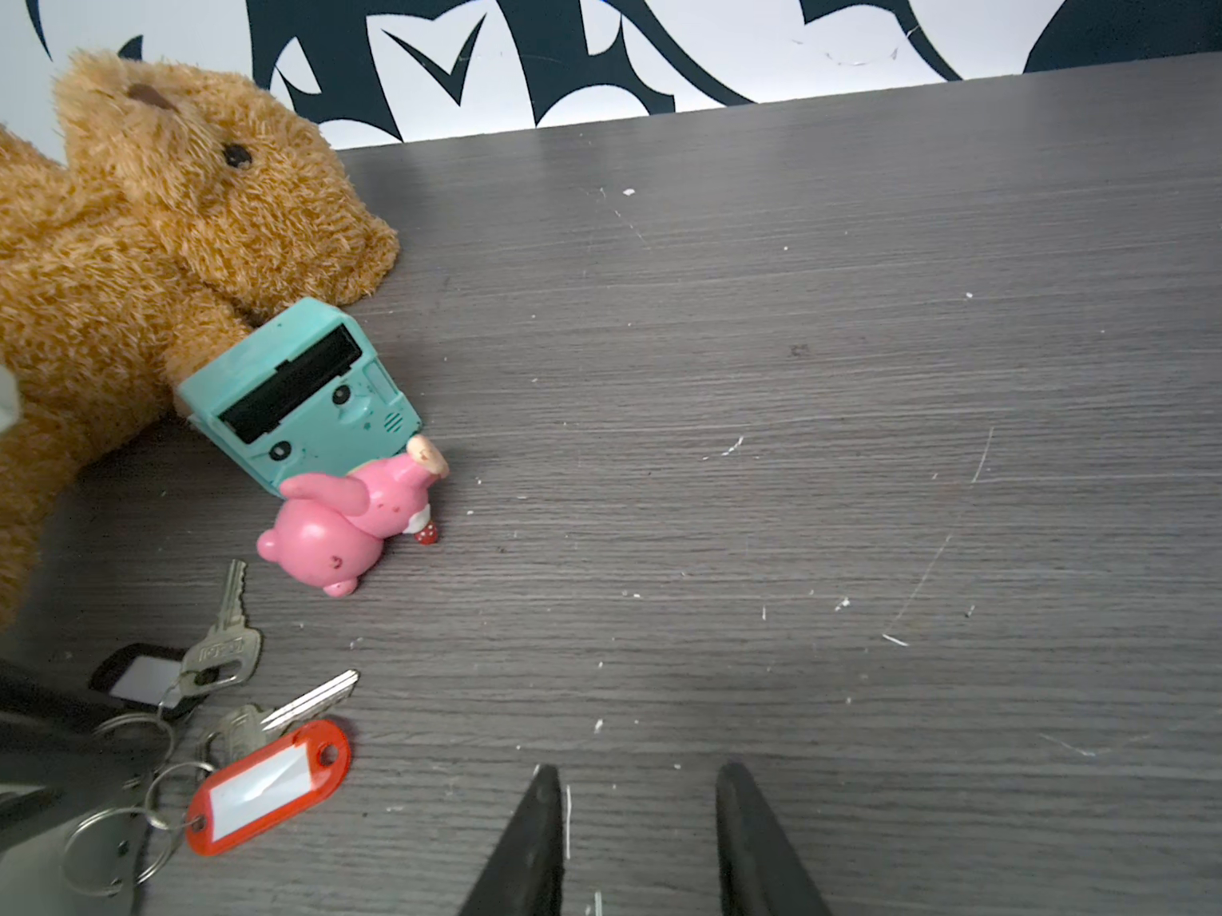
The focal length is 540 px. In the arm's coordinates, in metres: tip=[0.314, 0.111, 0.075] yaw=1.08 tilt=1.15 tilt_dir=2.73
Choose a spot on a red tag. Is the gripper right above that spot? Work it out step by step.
Red tag: at (291, 773)
Going straight down, the gripper lands at: (679, 843)
Gap right in the image: about -0.119 m
Gap up in the image: about 0.019 m
Image right, in the arm's axes = (cos(yaw), sin(yaw)) = (cos(1.08), sin(1.08)) = (0.471, 0.882)
Image up, in the arm's axes = (-sin(yaw), cos(yaw)) = (-0.882, 0.471)
Move = gap right * image right + gap up * image up = -0.119 * (0.471, 0.882) + 0.019 * (-0.882, 0.471) = (-0.073, -0.096) m
New position = tip + move = (0.314, 0.111) + (-0.073, -0.096) = (0.241, 0.015) m
Length of the move = sqrt((-0.073)^2 + (-0.096)^2) = 0.121 m
Lined up (within 0.02 m)? 0.121 >= 0.02, so no
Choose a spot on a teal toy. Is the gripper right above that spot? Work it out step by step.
Teal toy: at (301, 404)
Going straight down, the gripper lands at: (679, 843)
Gap right in the image: about -0.131 m
Gap up in the image: about 0.129 m
Image right, in the arm's axes = (cos(yaw), sin(yaw)) = (cos(1.08), sin(1.08)) = (0.471, 0.882)
Image up, in the arm's axes = (-sin(yaw), cos(yaw)) = (-0.882, 0.471)
Move = gap right * image right + gap up * image up = -0.131 * (0.471, 0.882) + 0.129 * (-0.882, 0.471) = (-0.175, -0.055) m
New position = tip + move = (0.314, 0.111) + (-0.175, -0.055) = (0.139, 0.056) m
Length of the move = sqrt((-0.175)^2 + (-0.055)^2) = 0.183 m
Lined up (within 0.02 m)? 0.183 >= 0.02, so no
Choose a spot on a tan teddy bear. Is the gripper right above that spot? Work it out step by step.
Tan teddy bear: at (105, 267)
Going straight down, the gripper lands at: (679, 843)
Gap right in the image: about -0.233 m
Gap up in the image: about 0.196 m
Image right, in the arm's axes = (cos(yaw), sin(yaw)) = (cos(1.08), sin(1.08)) = (0.471, 0.882)
Image up, in the arm's axes = (-sin(yaw), cos(yaw)) = (-0.882, 0.471)
Move = gap right * image right + gap up * image up = -0.233 * (0.471, 0.882) + 0.196 * (-0.882, 0.471) = (-0.283, -0.113) m
New position = tip + move = (0.314, 0.111) + (-0.283, -0.113) = (0.031, -0.002) m
Length of the move = sqrt((-0.283)^2 + (-0.113)^2) = 0.305 m
Lined up (within 0.02 m)? 0.305 >= 0.02, so no
